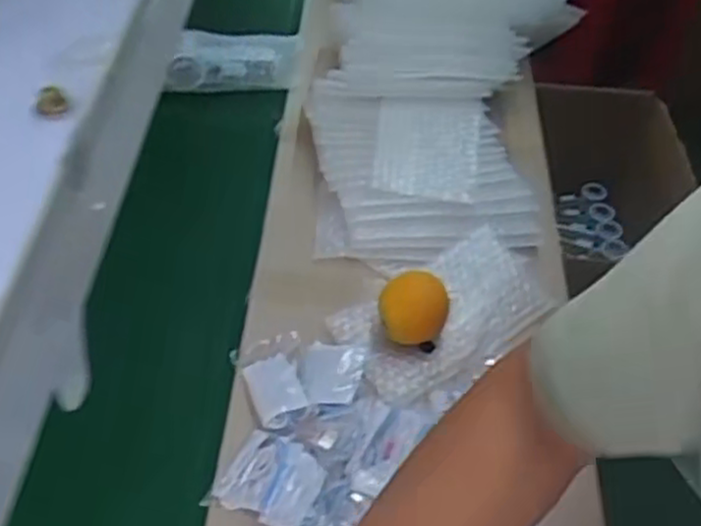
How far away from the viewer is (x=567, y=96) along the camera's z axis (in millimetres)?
1695

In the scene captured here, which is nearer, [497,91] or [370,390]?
[370,390]

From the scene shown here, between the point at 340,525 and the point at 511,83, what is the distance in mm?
615

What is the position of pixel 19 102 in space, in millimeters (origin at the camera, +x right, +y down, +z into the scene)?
(-107, -52, 242)

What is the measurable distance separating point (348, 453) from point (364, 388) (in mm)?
72

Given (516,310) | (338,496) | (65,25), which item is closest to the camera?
(65,25)

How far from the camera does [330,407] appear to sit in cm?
69.1

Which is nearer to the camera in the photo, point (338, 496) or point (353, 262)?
point (338, 496)

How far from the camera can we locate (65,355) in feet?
0.826

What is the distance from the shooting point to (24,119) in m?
0.239

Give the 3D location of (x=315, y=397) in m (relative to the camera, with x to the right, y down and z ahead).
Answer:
(-0.033, 0.126, 0.695)

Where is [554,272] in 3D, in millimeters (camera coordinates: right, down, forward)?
(224, 11, 819)

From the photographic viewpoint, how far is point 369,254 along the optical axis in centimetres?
82.8

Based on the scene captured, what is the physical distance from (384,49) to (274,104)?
0.591ft

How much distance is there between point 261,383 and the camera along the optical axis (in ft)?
2.296

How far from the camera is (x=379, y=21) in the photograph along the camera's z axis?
102.1cm

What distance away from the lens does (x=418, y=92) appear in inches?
36.22

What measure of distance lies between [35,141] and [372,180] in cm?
63.6

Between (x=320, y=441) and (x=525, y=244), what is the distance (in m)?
0.334

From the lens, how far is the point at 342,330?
0.757 metres

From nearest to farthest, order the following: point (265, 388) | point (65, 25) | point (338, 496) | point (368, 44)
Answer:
point (65, 25)
point (338, 496)
point (265, 388)
point (368, 44)

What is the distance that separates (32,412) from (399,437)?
18.25 inches
